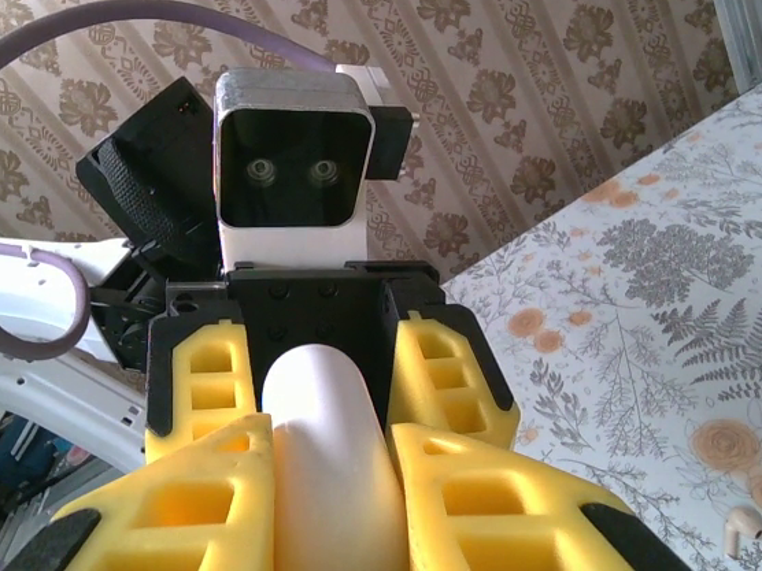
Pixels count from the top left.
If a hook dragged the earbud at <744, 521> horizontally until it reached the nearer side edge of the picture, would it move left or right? right
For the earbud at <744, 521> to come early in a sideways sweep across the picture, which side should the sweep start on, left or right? right
